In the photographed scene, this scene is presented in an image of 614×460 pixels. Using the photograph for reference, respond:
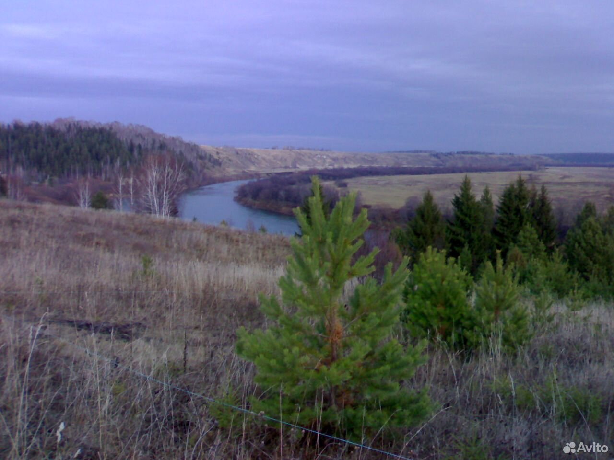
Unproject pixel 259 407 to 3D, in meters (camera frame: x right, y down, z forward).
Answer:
(-0.24, 0.92, 2.69)

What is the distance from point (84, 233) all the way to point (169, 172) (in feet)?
57.7

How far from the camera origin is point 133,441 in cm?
268

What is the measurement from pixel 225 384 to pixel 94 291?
8.81 ft

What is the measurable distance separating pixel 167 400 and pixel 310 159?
52.0 meters

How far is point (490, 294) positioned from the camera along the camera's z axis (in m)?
4.79

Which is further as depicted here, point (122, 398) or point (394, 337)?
point (394, 337)

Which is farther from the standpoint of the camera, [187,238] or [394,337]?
[187,238]

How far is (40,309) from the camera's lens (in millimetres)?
4645

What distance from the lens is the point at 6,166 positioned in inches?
1374

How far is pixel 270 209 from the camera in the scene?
39469mm

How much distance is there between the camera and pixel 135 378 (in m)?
3.24

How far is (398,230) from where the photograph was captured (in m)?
32.8

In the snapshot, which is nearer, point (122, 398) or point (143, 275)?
point (122, 398)

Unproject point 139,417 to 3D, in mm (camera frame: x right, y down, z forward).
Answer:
(-929, 1041, 2877)

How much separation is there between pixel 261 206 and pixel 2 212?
82.7ft

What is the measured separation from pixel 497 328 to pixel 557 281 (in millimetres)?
8555

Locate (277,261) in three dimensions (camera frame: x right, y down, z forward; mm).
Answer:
(-865, 937, 15484)

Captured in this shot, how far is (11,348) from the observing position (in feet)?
10.7

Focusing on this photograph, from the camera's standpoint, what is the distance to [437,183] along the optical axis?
4056 centimetres

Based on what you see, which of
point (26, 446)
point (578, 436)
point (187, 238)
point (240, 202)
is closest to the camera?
point (26, 446)

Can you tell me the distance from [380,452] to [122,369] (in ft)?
5.53

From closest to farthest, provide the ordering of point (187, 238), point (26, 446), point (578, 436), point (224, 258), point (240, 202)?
point (26, 446), point (578, 436), point (224, 258), point (187, 238), point (240, 202)
